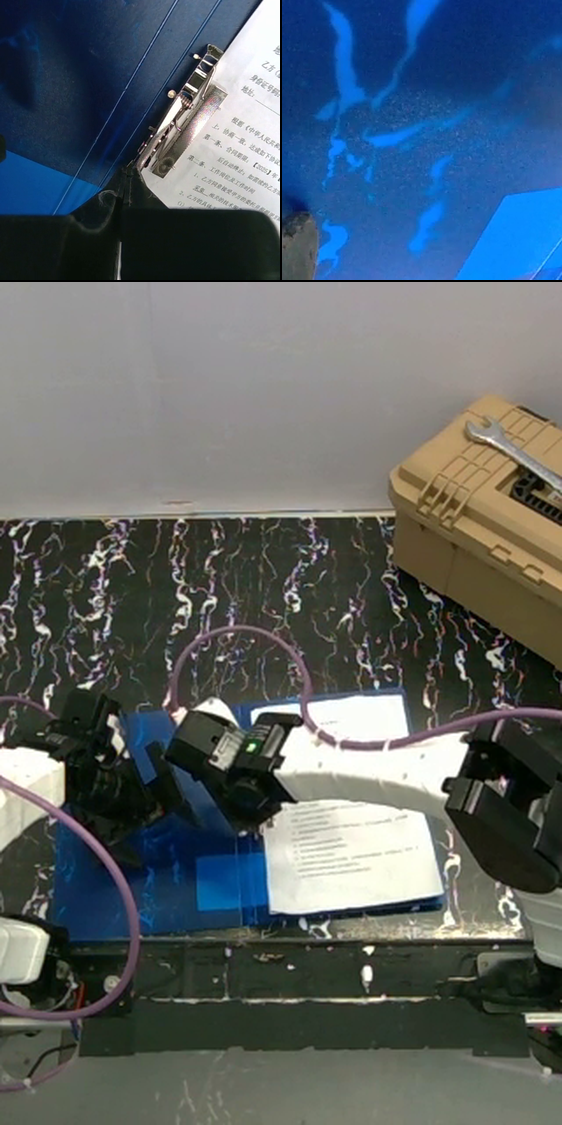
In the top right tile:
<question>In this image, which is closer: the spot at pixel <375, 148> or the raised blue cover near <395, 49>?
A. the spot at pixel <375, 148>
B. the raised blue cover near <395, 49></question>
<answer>B</answer>
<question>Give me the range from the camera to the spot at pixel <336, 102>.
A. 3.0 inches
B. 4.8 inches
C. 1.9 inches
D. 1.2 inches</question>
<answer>B</answer>
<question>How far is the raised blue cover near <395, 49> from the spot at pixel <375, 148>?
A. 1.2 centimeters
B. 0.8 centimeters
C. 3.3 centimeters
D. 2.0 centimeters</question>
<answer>C</answer>
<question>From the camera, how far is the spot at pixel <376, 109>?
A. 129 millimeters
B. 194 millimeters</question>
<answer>A</answer>
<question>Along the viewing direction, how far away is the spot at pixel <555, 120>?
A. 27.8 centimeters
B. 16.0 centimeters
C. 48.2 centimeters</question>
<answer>B</answer>
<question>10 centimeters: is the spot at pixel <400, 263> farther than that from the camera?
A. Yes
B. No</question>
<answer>A</answer>
